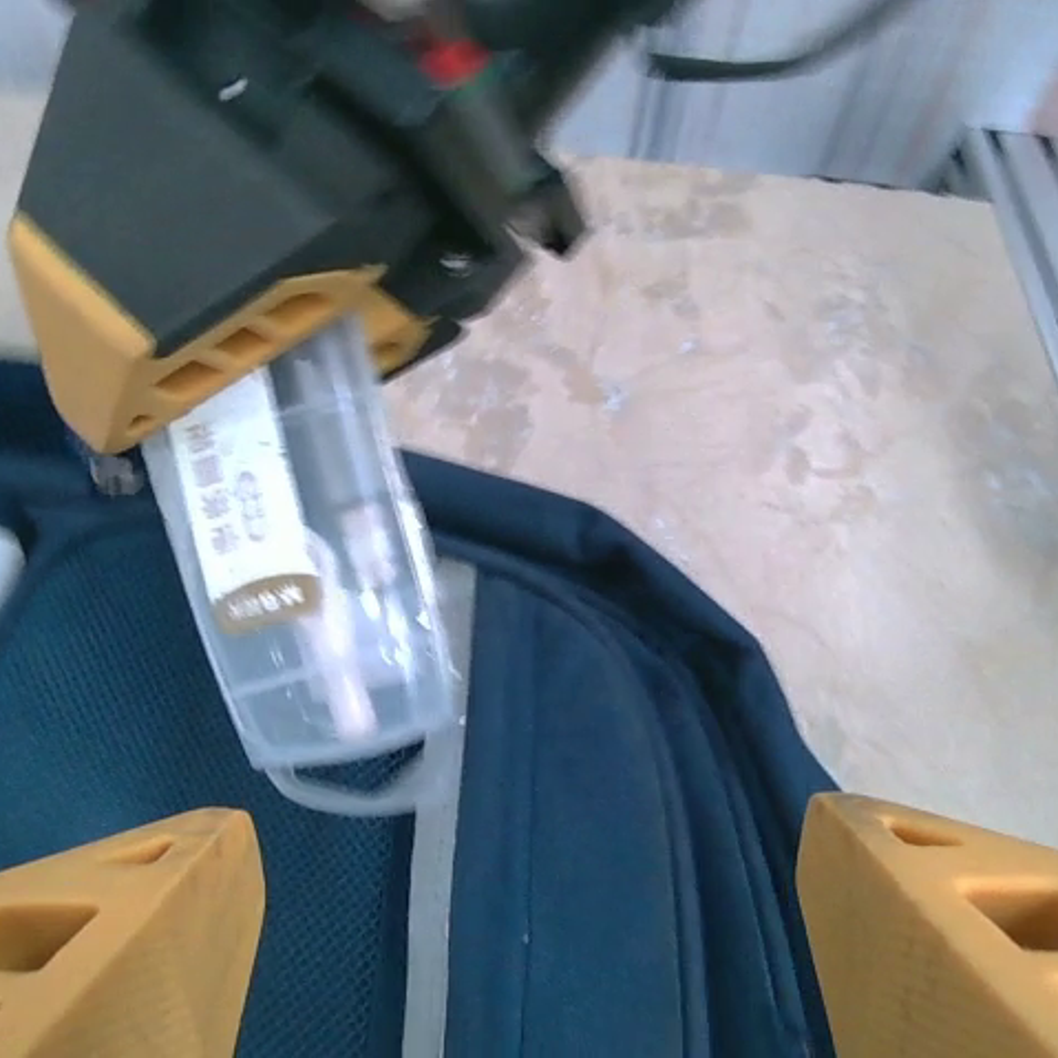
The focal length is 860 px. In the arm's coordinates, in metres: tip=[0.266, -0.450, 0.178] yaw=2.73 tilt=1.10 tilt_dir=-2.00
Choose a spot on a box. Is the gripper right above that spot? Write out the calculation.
Box: at (314, 573)
Where the gripper would land: (499, 973)
Gap right in the image ≈ -0.036 m
Gap up in the image ≈ 0.055 m
Image right, in the arm's axes = (cos(yaw), sin(yaw)) = (cos(2.73), sin(2.73)) = (-0.916, 0.400)
Image up, in the arm's axes = (-sin(yaw), cos(yaw)) = (-0.400, -0.916)
Move = gap right × image right + gap up × image up = -0.036 × (-0.916, 0.400) + 0.055 × (-0.400, -0.916) = (0.011, -0.065) m
Target = tip + move = (0.266, -0.450) + (0.011, -0.065) = (0.277, -0.515) m
Length of the move = √(0.011² + (-0.065)²) = 0.066 m
Lined up (within 0.02 m)? 0.066 ≥ 0.02, so no
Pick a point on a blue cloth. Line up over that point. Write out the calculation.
Blue cloth: at (590, 752)
Where the gripper would land: (499, 973)
Gap right in the image ≈ 0.018 m
Gap up in the image ≈ 0.045 m
Image right, in the arm's axes = (cos(yaw), sin(yaw)) = (cos(2.73), sin(2.73)) = (-0.916, 0.400)
Image up, in the arm's axes = (-sin(yaw), cos(yaw)) = (-0.400, -0.916)
Move = gap right × image right + gap up × image up = 0.018 × (-0.916, 0.400) + 0.045 × (-0.400, -0.916) = (-0.034, -0.034) m
Target = tip + move = (0.266, -0.450) + (-0.034, -0.034) = (0.232, -0.484) m
Length of the move = √((-0.034)² + (-0.034)²) = 0.048 m
Lined up before the move (within 0.02 m)? 0.048 ≥ 0.02, so no
